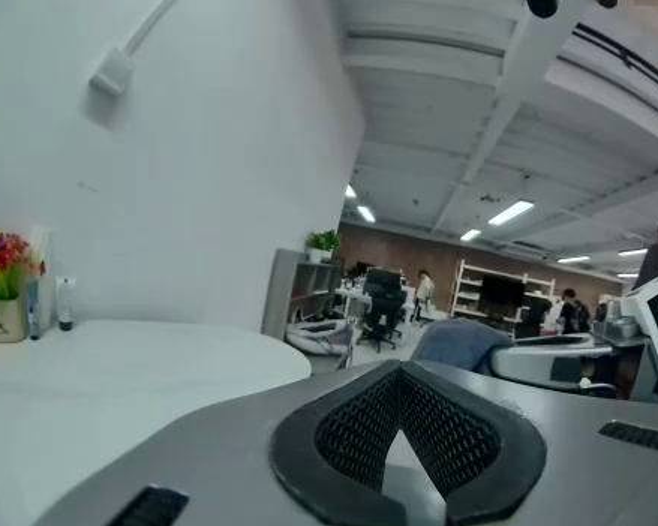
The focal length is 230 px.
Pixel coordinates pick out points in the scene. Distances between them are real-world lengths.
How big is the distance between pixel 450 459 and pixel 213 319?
3.601 ft

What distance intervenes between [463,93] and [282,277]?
2005 mm

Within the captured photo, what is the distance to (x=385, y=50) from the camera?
1.215 m

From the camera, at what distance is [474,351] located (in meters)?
0.168

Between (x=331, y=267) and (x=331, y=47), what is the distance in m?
1.641

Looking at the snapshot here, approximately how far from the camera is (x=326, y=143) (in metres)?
1.558

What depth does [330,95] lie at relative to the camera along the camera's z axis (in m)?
1.391

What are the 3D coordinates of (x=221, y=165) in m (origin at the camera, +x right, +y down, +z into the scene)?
(-0.430, -0.364, 0.842)

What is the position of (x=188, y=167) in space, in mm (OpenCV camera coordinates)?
(-488, -309, 717)

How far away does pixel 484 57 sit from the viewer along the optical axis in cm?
93.6

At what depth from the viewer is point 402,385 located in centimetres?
9.5

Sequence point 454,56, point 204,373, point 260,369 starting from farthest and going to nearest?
point 454,56
point 260,369
point 204,373

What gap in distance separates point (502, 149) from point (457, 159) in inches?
24.49

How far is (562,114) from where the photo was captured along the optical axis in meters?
0.822

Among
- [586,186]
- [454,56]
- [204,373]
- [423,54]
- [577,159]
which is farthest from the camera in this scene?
[586,186]

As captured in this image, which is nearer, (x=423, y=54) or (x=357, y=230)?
(x=423, y=54)

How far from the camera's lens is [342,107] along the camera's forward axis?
160.0 centimetres

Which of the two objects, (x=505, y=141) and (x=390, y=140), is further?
(x=390, y=140)

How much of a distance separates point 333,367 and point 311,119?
151.6 cm

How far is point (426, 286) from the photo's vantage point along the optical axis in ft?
13.936

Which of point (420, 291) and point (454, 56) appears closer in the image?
point (454, 56)

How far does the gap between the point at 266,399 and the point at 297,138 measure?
139.2cm

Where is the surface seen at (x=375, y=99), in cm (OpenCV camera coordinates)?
(37.3, -159.7, 188.7)
